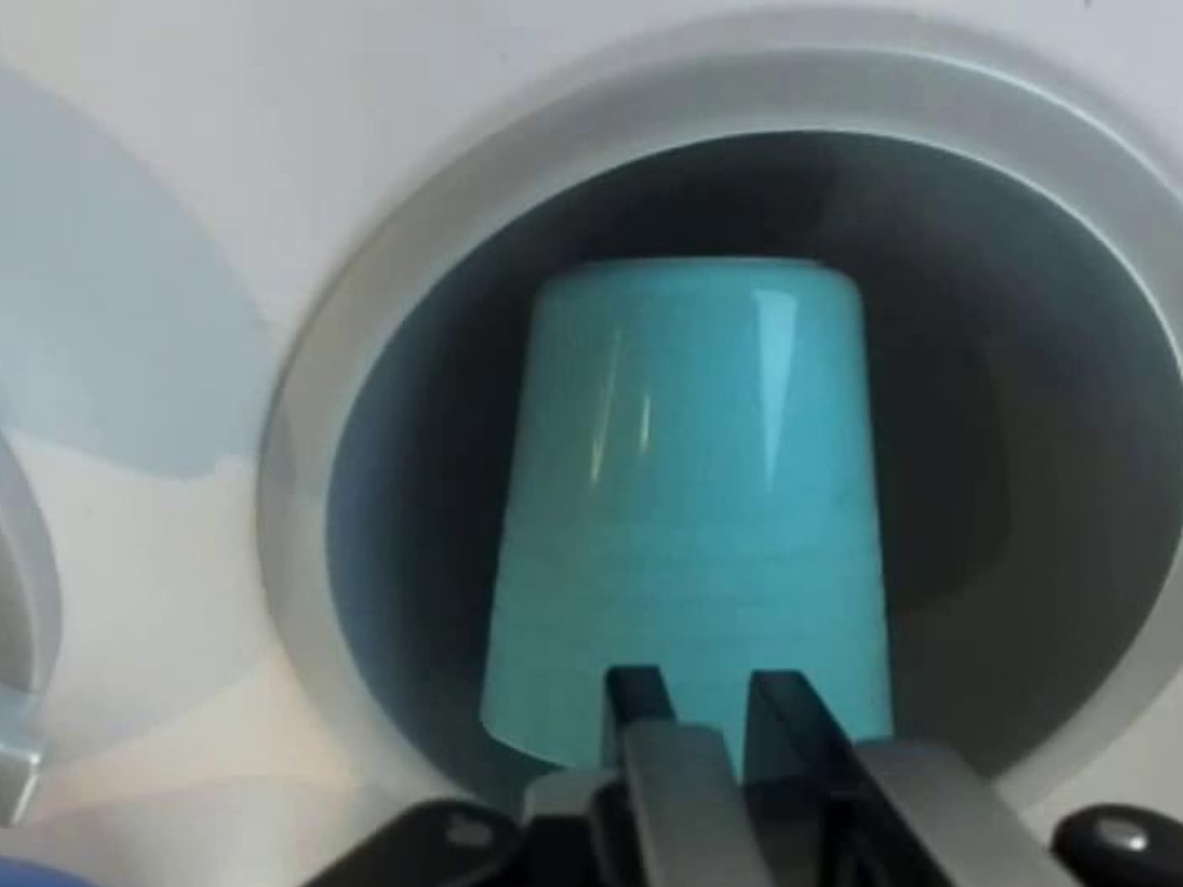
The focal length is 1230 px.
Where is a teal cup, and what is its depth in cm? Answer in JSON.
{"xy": [687, 552], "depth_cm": 16.1}
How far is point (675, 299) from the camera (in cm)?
16.2
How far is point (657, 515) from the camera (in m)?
0.16
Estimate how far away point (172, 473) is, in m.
0.20
